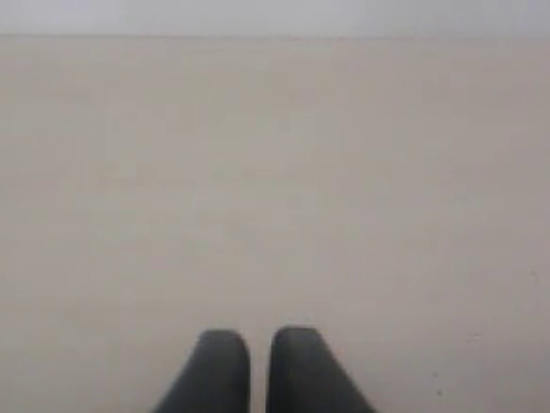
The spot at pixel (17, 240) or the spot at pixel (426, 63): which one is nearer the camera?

the spot at pixel (17, 240)

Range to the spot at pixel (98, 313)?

397 millimetres

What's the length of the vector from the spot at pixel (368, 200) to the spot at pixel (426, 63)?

196 millimetres

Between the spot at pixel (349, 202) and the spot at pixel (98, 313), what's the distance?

150 millimetres

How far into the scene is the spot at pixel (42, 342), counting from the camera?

380 millimetres

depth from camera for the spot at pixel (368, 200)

483 millimetres

